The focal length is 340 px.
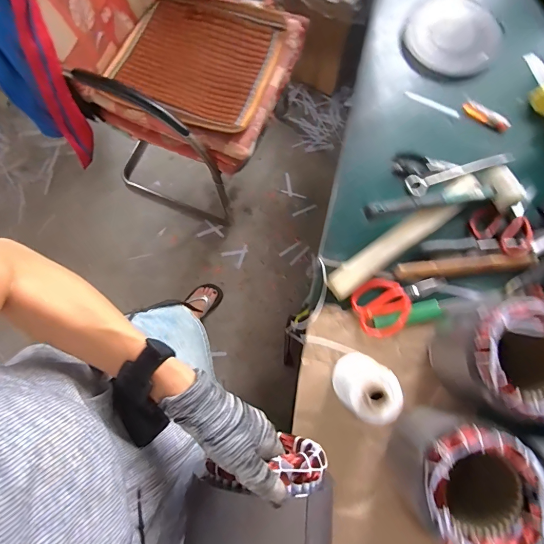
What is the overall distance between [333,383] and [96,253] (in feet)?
3.765

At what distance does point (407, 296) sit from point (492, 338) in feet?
0.548

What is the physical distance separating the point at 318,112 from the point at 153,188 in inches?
30.61

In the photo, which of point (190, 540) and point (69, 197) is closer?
point (190, 540)

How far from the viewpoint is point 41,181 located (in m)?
1.406

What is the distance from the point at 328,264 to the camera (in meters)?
0.613

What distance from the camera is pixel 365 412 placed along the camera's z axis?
1.360ft

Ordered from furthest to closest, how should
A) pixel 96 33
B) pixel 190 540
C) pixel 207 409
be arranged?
pixel 96 33
pixel 190 540
pixel 207 409

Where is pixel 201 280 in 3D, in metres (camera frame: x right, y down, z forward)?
(-0.277, 0.033, 1.347)

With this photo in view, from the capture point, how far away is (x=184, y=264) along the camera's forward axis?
136.5cm

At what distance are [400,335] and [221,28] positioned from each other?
0.961 metres

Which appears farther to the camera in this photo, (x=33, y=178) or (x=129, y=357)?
(x=33, y=178)

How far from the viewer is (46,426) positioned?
0.657 feet

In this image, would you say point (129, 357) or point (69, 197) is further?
point (69, 197)

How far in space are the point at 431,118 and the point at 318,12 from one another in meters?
0.715

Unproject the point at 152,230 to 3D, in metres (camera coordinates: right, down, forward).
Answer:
(-0.487, -0.171, 1.390)

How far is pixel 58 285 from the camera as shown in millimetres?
310

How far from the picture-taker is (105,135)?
4.715 feet

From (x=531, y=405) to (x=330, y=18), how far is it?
1.246m

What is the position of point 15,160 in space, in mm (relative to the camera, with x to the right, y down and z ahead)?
(-1069, -463, 1419)

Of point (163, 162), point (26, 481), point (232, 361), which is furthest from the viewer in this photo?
point (163, 162)

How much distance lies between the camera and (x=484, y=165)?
2.125 feet

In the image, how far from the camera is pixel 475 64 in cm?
68.8
